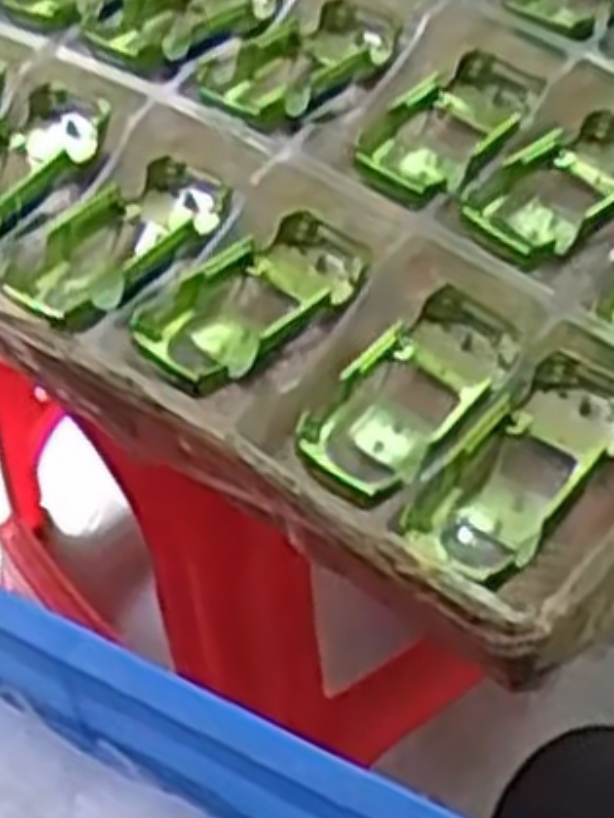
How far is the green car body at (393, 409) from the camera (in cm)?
69.3
